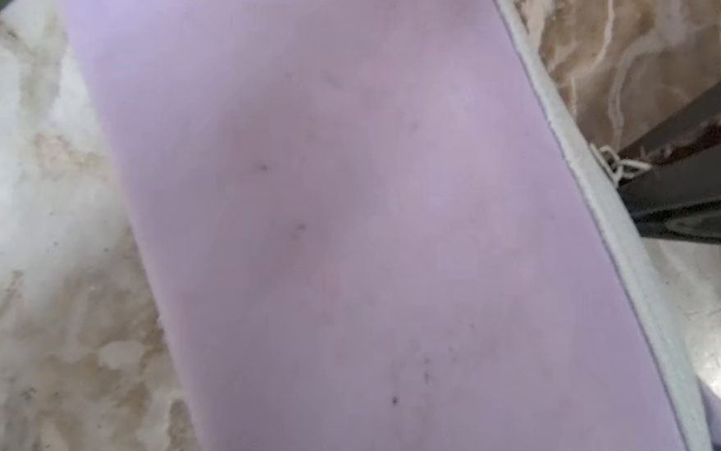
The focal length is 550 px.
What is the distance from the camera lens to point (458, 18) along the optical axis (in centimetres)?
9.3

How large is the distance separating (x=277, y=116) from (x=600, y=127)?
7.3 centimetres

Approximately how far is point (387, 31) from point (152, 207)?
49mm

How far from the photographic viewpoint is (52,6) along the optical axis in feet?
0.54

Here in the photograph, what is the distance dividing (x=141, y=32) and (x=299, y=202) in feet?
0.14

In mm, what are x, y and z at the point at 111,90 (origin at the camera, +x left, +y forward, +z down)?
(43, 110, -23)

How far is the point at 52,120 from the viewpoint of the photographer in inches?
6.44

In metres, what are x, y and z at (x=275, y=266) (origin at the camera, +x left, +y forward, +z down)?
(0.013, 0.094, 0.006)

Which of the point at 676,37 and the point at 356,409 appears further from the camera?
the point at 676,37

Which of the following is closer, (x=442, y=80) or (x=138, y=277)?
(x=442, y=80)

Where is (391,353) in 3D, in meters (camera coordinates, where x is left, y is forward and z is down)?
(-0.006, 0.085, 0.018)

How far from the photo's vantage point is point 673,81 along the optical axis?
0.381 ft

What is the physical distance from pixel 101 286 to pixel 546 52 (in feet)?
0.41

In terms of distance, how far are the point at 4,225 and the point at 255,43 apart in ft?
0.34

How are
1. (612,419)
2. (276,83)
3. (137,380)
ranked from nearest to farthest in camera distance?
(612,419), (276,83), (137,380)

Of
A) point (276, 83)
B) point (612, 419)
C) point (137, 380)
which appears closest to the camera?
point (612, 419)

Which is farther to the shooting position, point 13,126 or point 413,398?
point 13,126

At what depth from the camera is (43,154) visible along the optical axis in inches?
6.46

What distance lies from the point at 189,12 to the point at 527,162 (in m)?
0.07

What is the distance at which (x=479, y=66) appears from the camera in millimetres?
90

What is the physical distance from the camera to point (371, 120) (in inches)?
3.68

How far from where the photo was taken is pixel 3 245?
0.17 metres

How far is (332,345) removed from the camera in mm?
89
